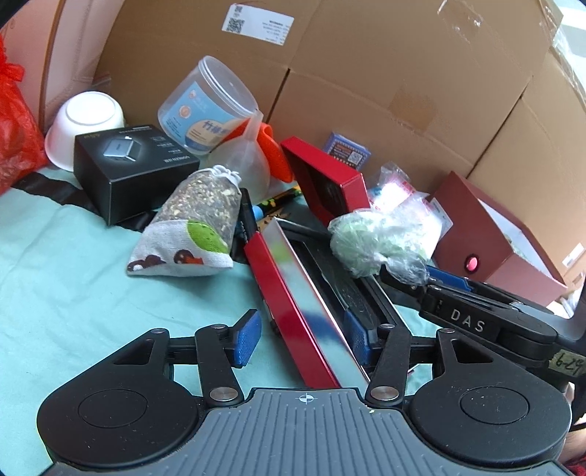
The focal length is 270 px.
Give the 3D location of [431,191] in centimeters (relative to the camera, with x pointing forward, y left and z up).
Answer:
(42.0, -21.6, 9.5)

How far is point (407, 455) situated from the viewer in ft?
0.13

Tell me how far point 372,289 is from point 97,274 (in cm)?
20.1

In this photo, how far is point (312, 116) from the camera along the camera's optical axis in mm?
333

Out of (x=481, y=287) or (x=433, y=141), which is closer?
(x=481, y=287)

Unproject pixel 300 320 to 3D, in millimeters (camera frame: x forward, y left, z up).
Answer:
(148, 2, -40)

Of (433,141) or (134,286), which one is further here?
(433,141)

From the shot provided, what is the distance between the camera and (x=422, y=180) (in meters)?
0.41

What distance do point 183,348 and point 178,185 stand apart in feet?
0.55

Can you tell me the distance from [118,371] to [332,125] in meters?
0.36

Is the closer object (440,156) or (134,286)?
(134,286)

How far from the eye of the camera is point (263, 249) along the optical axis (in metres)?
0.18

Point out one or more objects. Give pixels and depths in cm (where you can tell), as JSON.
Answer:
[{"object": "open red box", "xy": [289, 297], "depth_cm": 15.6}, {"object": "clear plastic bag", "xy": [377, 240]}, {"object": "teal cloth", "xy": [73, 275], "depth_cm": 14.4}]

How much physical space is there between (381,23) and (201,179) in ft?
0.94

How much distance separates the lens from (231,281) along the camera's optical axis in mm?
211

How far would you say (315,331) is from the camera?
0.470 ft

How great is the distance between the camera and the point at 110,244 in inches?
7.03

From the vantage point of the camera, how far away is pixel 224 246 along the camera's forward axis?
7.17 inches
